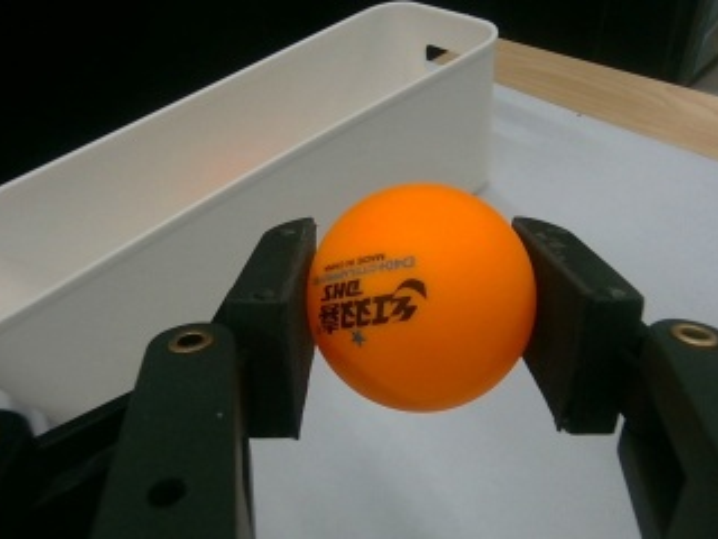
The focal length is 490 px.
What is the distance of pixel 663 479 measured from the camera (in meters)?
0.065

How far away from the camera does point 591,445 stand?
0.188 metres

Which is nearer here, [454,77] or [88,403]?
[88,403]

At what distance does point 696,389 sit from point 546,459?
0.484ft

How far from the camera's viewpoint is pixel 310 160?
211 mm

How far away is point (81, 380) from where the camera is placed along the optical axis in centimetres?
20.2

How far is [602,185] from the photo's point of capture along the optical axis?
28.9 centimetres

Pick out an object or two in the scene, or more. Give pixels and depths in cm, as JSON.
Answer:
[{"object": "orange ball", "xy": [420, 295], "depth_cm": 7.7}]

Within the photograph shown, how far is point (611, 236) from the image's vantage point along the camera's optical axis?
259mm

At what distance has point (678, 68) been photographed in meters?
1.277

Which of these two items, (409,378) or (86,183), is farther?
(86,183)

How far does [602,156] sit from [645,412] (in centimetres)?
28.0

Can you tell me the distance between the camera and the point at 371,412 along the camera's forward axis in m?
0.221

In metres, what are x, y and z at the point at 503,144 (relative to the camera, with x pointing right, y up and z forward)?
(0.101, 0.087, 0.336)

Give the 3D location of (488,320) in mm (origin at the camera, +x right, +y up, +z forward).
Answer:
(21, -8, 79)

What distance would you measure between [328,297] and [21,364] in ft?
0.519

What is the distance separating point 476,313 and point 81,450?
0.061 meters

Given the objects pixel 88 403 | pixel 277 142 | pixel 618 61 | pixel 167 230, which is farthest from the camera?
pixel 618 61
